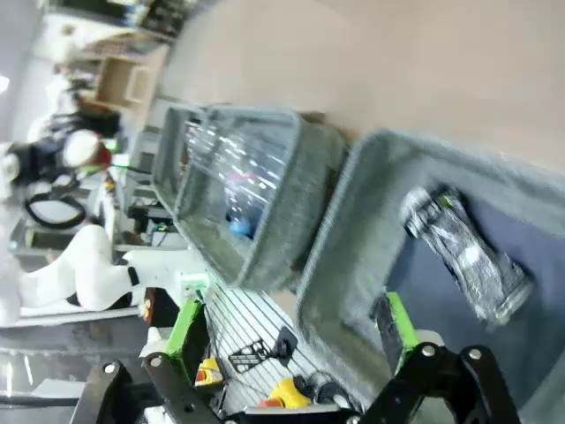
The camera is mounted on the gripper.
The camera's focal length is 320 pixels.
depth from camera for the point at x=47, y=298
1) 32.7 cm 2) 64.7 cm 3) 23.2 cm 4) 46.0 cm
2)
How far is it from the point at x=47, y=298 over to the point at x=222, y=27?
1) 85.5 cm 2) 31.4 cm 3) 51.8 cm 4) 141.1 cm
1)
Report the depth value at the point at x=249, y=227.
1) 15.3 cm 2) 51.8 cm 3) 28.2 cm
2)
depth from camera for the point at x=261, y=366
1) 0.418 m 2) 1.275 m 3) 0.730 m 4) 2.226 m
3)
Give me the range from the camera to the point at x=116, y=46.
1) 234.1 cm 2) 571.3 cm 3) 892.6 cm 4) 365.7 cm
4)
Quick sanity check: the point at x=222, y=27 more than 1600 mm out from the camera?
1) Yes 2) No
2)
